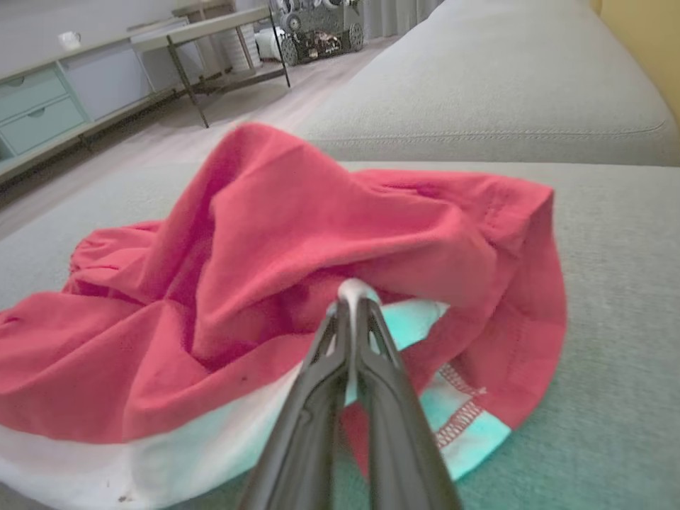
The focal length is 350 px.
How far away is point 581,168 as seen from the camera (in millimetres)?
279

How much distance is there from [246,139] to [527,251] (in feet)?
0.374

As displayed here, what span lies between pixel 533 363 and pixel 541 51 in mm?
670

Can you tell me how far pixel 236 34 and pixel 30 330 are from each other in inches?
132.14

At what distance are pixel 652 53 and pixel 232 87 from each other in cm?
223.8

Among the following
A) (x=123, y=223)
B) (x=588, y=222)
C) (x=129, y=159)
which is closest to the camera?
(x=588, y=222)

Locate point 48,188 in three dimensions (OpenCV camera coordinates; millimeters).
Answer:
(-1466, -333, 1786)

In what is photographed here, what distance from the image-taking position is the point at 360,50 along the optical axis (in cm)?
303.4

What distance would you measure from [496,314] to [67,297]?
0.203 m

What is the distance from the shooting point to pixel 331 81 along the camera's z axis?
7.663 ft

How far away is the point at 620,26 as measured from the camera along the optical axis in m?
0.799

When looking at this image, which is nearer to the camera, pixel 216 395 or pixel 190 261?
pixel 216 395

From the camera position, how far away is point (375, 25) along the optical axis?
10.854 feet

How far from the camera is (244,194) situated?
0.115 metres

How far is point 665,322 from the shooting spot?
0.473 ft

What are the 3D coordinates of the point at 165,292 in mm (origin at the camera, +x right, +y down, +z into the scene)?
(-74, 16, 149)

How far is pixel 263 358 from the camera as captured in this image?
0.113 meters

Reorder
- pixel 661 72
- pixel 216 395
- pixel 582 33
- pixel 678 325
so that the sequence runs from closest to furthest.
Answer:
pixel 216 395 < pixel 678 325 < pixel 661 72 < pixel 582 33

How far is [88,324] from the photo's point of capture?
0.154 metres

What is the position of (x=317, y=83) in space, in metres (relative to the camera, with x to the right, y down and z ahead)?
(-0.144, -1.121, 2.380)

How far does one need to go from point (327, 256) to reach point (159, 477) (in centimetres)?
9.2

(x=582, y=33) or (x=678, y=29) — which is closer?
(x=678, y=29)
